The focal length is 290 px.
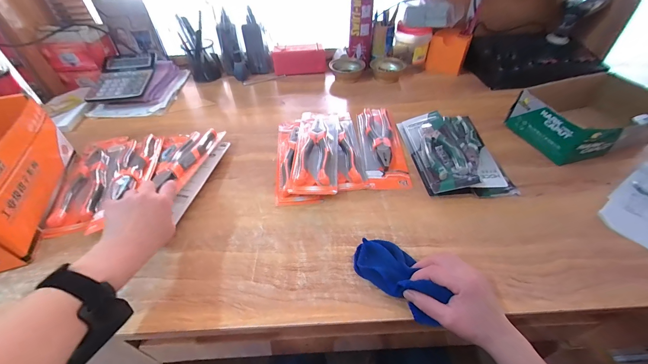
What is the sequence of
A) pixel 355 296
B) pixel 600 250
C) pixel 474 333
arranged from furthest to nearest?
pixel 600 250 > pixel 355 296 > pixel 474 333

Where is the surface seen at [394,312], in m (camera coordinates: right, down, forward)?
(0.089, 0.165, 0.360)

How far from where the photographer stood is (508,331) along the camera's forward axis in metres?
0.309

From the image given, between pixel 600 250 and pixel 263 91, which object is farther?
pixel 263 91

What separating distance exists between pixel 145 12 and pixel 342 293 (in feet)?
2.969

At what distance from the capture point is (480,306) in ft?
1.028

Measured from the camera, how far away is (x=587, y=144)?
527mm

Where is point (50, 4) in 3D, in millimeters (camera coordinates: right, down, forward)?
(-738, -480, 771)

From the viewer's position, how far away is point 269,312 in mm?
362

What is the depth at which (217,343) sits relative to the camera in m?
0.421

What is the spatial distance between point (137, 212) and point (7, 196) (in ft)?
0.731

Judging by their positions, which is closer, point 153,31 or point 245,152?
point 245,152

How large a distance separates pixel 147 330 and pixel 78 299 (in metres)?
0.119

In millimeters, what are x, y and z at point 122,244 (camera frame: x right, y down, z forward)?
(-227, 70, 321)

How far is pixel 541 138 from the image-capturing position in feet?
1.908

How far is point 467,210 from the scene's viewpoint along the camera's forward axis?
467mm

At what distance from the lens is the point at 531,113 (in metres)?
0.579

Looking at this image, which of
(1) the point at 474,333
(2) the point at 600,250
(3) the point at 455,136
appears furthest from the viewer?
(3) the point at 455,136

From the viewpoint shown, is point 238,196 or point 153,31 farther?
point 153,31

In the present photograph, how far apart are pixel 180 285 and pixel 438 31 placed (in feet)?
2.875

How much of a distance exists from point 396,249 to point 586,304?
0.243 metres

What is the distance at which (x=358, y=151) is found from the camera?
592 millimetres

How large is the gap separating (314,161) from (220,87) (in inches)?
21.78
